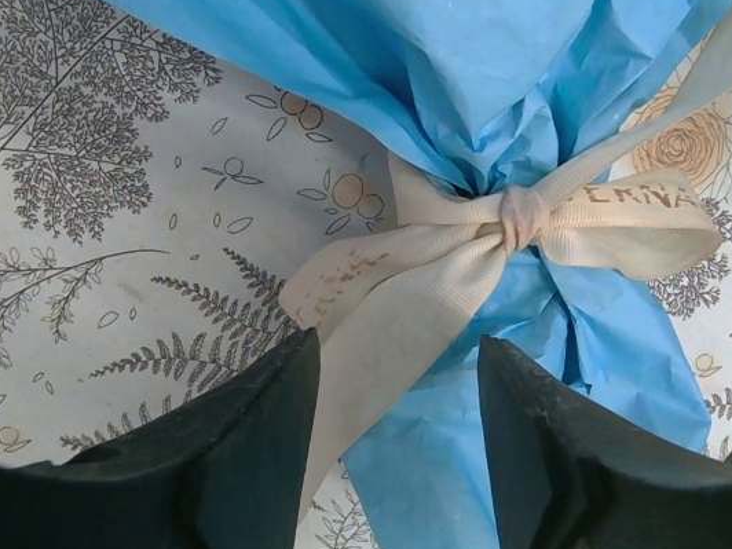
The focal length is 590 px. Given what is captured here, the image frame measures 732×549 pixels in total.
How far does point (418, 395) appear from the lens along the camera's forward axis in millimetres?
164

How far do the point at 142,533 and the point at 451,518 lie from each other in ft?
0.42

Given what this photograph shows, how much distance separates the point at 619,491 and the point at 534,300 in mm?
126

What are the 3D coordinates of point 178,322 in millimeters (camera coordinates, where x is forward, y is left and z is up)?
(223, 69, -18)

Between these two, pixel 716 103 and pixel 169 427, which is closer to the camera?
pixel 169 427

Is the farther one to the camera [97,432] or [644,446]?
[97,432]

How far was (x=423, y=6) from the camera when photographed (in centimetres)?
12.6

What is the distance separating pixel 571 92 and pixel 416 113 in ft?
0.14

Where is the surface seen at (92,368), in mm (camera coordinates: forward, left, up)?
(224, 100, -35)

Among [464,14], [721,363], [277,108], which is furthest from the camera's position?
[721,363]

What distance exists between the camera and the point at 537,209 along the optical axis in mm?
152

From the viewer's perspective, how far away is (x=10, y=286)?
0.716ft

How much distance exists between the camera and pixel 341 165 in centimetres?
21.6

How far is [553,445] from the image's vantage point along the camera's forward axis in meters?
0.08

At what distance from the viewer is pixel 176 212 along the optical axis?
0.710 feet

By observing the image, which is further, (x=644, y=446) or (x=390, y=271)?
(x=390, y=271)

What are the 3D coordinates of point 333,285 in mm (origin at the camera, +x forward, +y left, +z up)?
(173, 9, -3)

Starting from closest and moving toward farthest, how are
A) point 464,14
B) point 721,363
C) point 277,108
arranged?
point 464,14
point 277,108
point 721,363

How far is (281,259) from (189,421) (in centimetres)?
13.3

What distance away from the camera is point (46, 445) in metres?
0.23

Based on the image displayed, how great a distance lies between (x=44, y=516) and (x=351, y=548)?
0.22 m

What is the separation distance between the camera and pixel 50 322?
221mm

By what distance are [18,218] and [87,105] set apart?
0.153 ft
